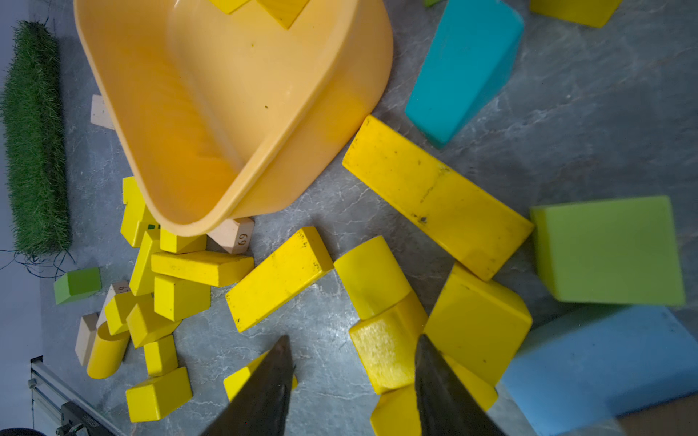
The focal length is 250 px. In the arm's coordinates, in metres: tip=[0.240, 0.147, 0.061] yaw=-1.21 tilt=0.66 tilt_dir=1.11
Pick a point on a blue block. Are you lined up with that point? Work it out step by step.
Blue block: pixel (600, 366)
Going straight down, the gripper lands at: (373, 329)
Gap right in the image: about 0.082 m
Gap up in the image: about 0.000 m
Image right, in the arm's axes = (cos(yaw), sin(yaw)) = (cos(-1.21), sin(-1.21)) = (0.353, -0.936)
Image up, in the arm's axes = (-sin(yaw), cos(yaw)) = (0.936, 0.353)
Move = gap right * image right + gap up * image up = 0.082 * (0.353, -0.936) + 0.000 * (0.936, 0.353) = (0.029, -0.077) m
Target = tip + move = (0.240, 0.147) + (0.029, -0.077) = (0.269, 0.070) m
Length of the move = sqrt(0.029^2 + (-0.077)^2) = 0.082 m
Lined up (within 0.02 m)? 0.082 >= 0.02, so no
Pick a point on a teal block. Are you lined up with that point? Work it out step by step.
Teal block: pixel (464, 64)
Going straight down, the gripper lands at: (373, 329)
Gap right in the image: about 0.038 m
Gap up in the image: about 0.105 m
Image right, in the arm's axes = (cos(yaw), sin(yaw)) = (cos(-1.21), sin(-1.21)) = (0.353, -0.936)
Image up, in the arm's axes = (-sin(yaw), cos(yaw)) = (0.936, 0.353)
Move = gap right * image right + gap up * image up = 0.038 * (0.353, -0.936) + 0.105 * (0.936, 0.353) = (0.112, 0.001) m
Target = tip + move = (0.240, 0.147) + (0.112, 0.001) = (0.352, 0.148) m
Length of the move = sqrt(0.112^2 + 0.001^2) = 0.112 m
Lined up (within 0.02 m)? 0.112 >= 0.02, so no
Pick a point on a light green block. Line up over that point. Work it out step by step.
Light green block: pixel (608, 249)
Going straight down, the gripper lands at: (373, 329)
Gap right in the image: about 0.079 m
Gap up in the image: about 0.041 m
Image right, in the arm's axes = (cos(yaw), sin(yaw)) = (cos(-1.21), sin(-1.21)) = (0.353, -0.936)
Image up, in the arm's axes = (-sin(yaw), cos(yaw)) = (0.936, 0.353)
Move = gap right * image right + gap up * image up = 0.079 * (0.353, -0.936) + 0.041 * (0.936, 0.353) = (0.066, -0.059) m
Target = tip + move = (0.240, 0.147) + (0.066, -0.059) = (0.306, 0.088) m
Length of the move = sqrt(0.066^2 + (-0.059)^2) = 0.089 m
Lined up already (within 0.02 m)? 0.089 >= 0.02, so no
